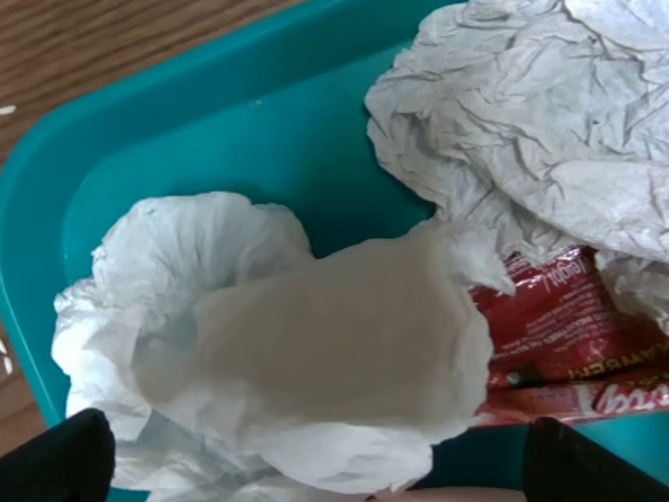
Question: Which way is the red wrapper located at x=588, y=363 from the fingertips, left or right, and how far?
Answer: Roughly 6.5 centimeters to the right.

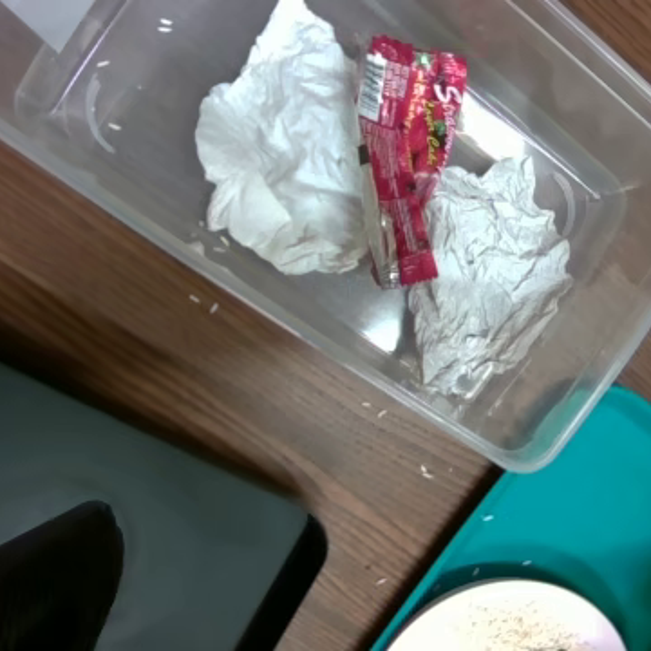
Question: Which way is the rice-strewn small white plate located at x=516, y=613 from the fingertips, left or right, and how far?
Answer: Roughly 7.6 centimeters to the right.

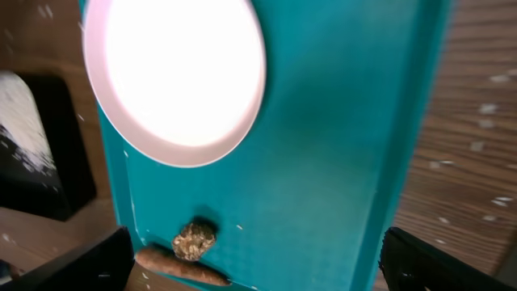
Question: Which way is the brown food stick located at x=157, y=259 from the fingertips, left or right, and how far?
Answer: Roughly 12.4 centimeters to the left.

